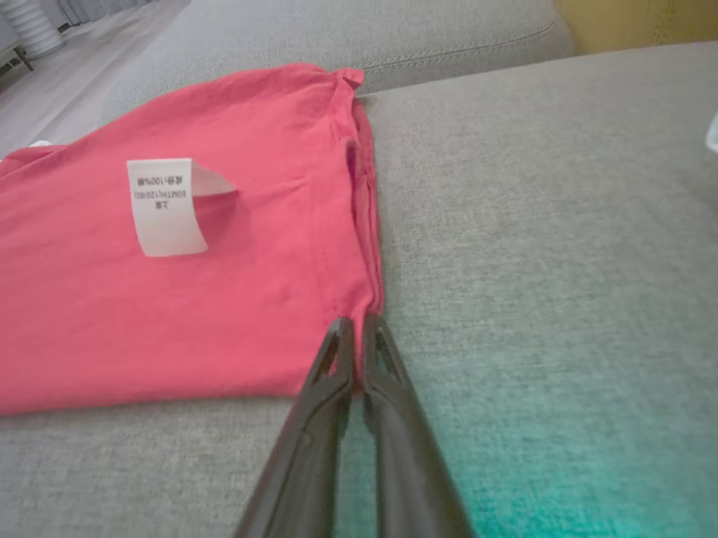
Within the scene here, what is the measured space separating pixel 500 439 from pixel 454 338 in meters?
0.03

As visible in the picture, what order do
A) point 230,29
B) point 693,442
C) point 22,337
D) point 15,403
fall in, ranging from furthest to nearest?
point 230,29, point 22,337, point 15,403, point 693,442

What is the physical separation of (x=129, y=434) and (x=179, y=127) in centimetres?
20.4

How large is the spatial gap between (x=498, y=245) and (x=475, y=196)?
0.03m

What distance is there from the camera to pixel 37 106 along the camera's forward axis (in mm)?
1712

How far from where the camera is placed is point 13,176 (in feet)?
0.81

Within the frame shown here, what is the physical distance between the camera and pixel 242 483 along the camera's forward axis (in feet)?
0.27

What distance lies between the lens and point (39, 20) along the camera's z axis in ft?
7.82

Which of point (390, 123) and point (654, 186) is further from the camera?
point (390, 123)

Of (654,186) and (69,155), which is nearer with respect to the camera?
(654,186)

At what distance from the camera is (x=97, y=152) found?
0.802 ft

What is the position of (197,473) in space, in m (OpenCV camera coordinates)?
(-0.040, 0.051, 0.086)

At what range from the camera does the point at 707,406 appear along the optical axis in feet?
0.26

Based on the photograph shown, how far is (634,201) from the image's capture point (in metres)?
0.13

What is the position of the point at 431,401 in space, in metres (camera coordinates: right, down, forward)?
(0.018, 0.033, 0.090)

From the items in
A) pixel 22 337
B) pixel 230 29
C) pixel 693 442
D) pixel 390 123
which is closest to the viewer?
pixel 693 442

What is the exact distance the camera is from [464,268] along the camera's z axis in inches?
4.58

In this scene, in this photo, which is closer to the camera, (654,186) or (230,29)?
(654,186)

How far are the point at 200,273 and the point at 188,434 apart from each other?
0.06m

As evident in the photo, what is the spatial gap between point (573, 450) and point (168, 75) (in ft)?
1.62

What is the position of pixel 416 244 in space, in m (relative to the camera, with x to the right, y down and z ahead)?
(0.019, -0.008, 0.127)

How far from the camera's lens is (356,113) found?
7.77 inches

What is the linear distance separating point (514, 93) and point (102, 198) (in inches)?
8.86
